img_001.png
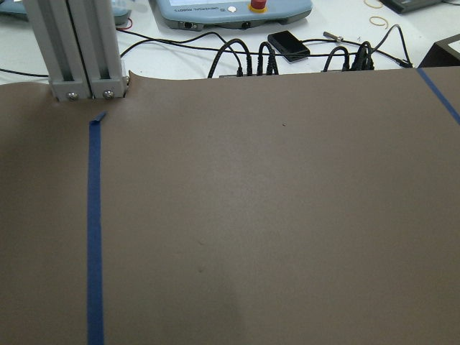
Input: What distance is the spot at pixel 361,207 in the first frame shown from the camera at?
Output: Close to 0.298 m.
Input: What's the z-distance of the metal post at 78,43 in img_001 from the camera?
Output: The depth is 0.281 m.
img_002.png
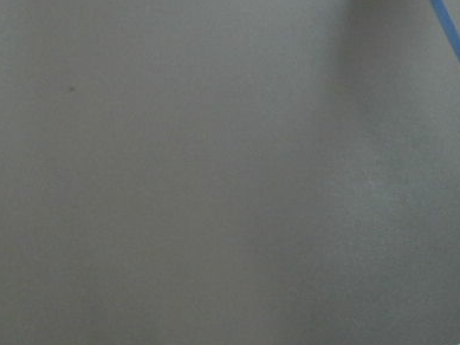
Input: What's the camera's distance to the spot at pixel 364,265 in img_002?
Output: Close to 0.320 m.
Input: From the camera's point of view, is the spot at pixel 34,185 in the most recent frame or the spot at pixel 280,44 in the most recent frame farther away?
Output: The spot at pixel 280,44 in the most recent frame, it's more distant.
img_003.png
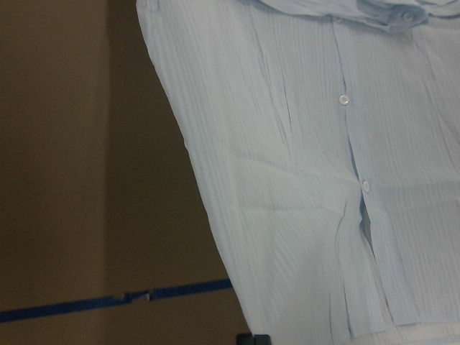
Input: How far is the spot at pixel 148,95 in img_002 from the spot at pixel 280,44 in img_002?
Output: About 0.103 m.
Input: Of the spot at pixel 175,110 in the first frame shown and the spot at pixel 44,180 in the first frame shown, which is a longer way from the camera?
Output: It would be the spot at pixel 175,110 in the first frame shown.
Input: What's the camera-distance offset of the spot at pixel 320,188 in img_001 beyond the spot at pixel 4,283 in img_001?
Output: Around 0.081 m deeper.
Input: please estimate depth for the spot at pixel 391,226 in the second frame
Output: I'd say 0.333 m.
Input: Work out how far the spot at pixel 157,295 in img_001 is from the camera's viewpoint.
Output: I'd estimate 0.232 m.
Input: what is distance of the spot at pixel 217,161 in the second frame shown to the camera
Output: I'd say 0.352 m.
